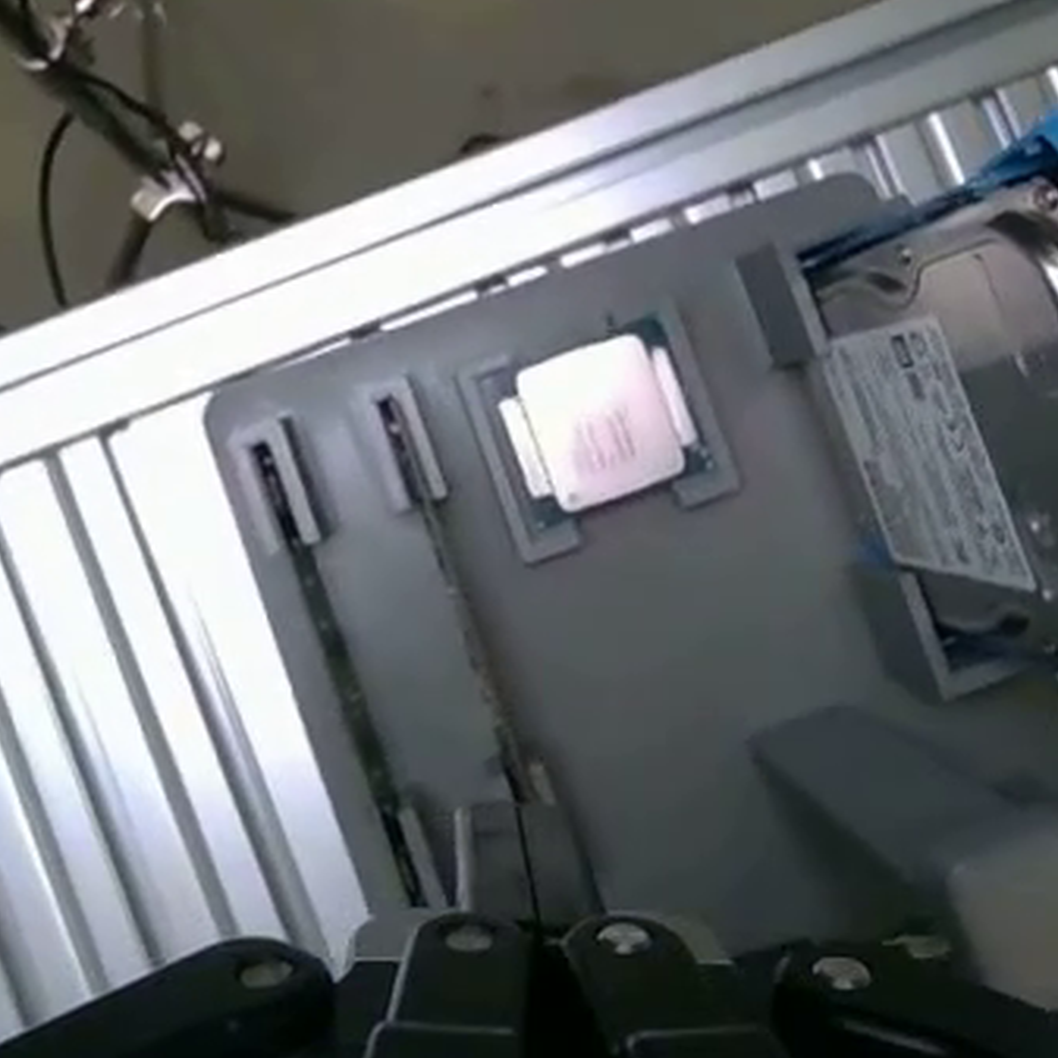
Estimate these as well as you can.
The processor chip has a width of 48 millimetres.
The grey parts tray lies at roughly 352 millimetres from the camera.
The distance between the lens and the processor chip is 343 millimetres.
